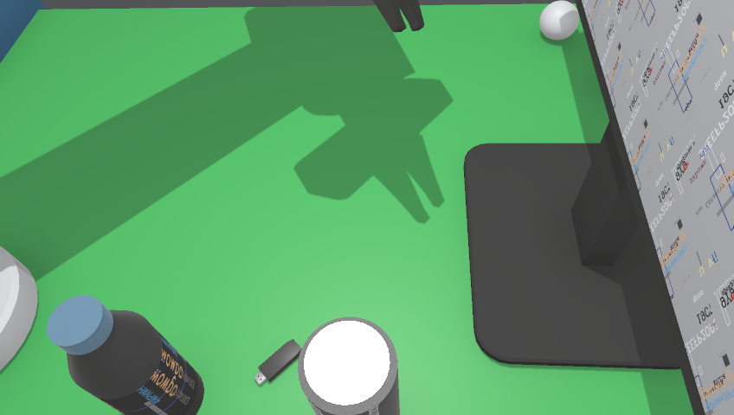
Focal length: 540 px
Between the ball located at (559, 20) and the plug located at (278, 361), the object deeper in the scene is the ball.
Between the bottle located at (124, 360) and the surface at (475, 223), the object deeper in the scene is the surface at (475, 223).
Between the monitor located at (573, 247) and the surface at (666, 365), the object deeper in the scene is the monitor located at (573, 247).
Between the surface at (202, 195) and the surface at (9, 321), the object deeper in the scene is the surface at (202, 195).
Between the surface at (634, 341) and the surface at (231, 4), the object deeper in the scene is the surface at (231, 4).
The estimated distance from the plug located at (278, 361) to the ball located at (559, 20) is 18 inches.
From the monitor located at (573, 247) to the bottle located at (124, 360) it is 14 inches.
